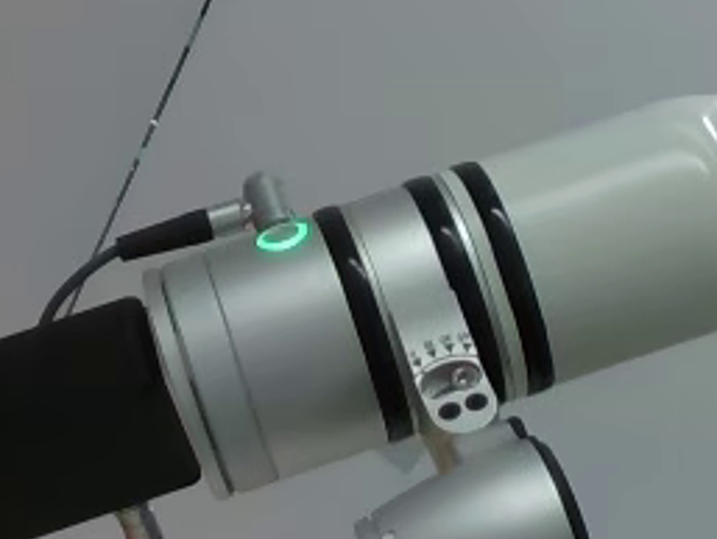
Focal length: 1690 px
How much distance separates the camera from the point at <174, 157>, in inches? 37.3 in.
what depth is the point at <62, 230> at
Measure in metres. 0.915 m.
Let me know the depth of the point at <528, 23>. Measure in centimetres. 92.6 cm.
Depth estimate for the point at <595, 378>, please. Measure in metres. 0.890 m.
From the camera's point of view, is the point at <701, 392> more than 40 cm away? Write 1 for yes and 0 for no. 1
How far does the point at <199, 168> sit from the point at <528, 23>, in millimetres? 198 mm.
